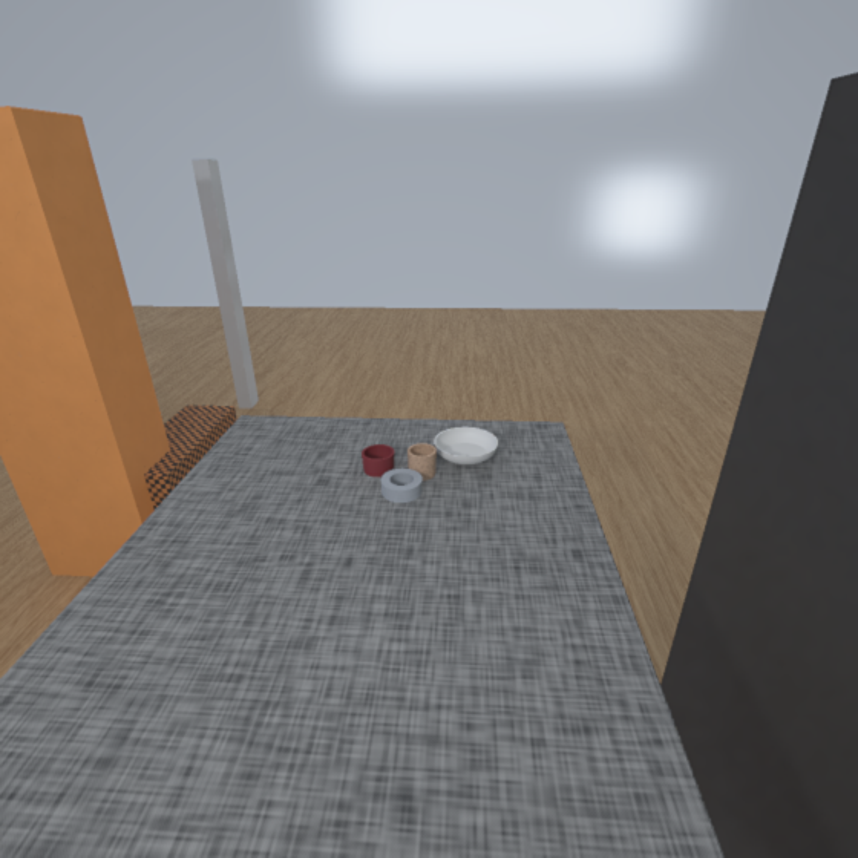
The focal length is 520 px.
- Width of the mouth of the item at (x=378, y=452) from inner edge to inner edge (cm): 4.0 cm
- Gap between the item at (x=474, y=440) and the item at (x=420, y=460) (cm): 1.3 cm
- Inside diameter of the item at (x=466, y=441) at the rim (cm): 9.0 cm
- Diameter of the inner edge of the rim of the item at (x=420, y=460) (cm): 3.3 cm
